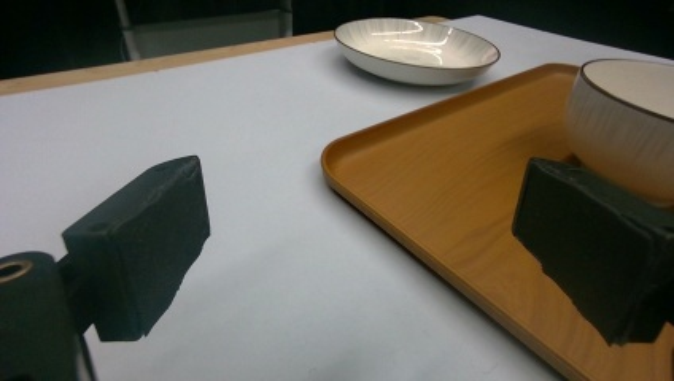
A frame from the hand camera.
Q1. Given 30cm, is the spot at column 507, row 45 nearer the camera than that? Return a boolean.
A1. false

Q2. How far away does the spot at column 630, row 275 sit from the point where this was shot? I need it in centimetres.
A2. about 6.2cm

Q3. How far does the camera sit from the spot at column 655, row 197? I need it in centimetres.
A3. about 19.2cm

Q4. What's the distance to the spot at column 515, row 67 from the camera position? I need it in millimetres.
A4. about 429mm

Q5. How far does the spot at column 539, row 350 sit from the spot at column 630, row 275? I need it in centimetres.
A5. about 8.5cm

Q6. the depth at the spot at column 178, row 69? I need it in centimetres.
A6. about 35.4cm

